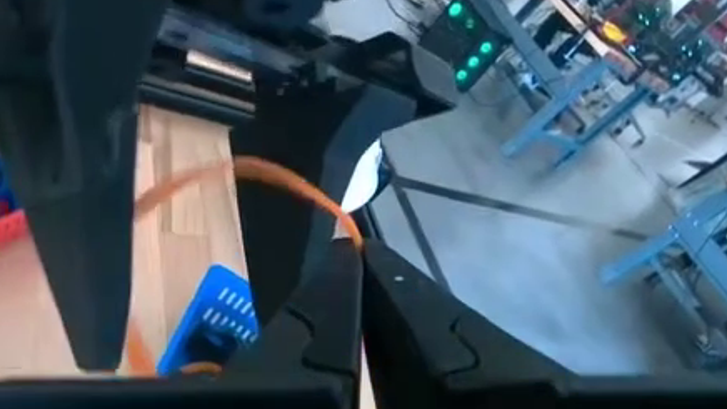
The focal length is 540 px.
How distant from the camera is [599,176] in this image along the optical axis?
4.073 m

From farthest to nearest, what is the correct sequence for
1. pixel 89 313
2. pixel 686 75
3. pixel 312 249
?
pixel 686 75, pixel 312 249, pixel 89 313

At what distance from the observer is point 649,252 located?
294.2 cm

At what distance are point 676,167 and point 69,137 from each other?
199.58 inches

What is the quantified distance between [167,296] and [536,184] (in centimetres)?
315.1

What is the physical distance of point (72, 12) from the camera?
0.292 ft

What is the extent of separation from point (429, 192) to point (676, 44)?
205.0 cm

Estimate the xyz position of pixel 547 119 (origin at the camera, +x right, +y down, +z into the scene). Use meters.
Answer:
(1.097, -0.516, 3.337)

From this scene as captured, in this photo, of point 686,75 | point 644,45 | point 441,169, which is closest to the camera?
point 441,169

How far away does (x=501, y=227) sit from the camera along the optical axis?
2711mm

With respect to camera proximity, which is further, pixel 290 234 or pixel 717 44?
pixel 717 44

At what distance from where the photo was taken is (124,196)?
10.4 centimetres

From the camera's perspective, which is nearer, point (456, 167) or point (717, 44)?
point (456, 167)

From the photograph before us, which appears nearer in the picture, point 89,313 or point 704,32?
point 89,313

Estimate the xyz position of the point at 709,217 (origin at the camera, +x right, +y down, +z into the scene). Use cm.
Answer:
(163.2, 5.8, 272.2)

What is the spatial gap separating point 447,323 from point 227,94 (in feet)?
1.951

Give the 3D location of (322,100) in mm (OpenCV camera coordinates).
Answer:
(-12, -30, 156)

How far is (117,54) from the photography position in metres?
0.098

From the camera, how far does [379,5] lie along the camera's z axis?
386.4cm

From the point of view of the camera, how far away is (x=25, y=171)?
10.9cm

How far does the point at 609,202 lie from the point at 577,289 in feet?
4.235

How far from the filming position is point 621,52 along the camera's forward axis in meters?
3.092

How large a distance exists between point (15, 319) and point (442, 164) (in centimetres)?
255.2
